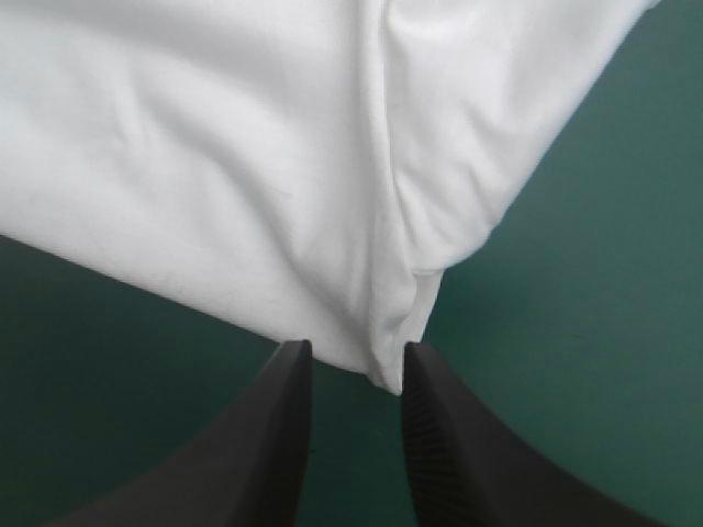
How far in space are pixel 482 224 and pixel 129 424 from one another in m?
0.149

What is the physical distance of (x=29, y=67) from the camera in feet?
0.635

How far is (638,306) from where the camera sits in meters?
0.183

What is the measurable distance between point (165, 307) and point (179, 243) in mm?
25

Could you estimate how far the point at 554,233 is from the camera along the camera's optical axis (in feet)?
0.600

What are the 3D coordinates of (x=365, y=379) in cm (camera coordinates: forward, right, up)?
(19.4, 0.5, -5.0)

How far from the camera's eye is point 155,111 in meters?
0.191

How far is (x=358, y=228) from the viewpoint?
0.188 metres

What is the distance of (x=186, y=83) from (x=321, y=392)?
0.119 meters

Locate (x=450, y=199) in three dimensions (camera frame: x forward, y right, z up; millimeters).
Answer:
(184, 34, 13)

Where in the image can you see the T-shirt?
(219, 165)

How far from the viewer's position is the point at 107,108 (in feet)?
0.631

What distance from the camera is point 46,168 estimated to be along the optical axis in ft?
0.644

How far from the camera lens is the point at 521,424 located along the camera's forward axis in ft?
0.623

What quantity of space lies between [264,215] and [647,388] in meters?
0.143
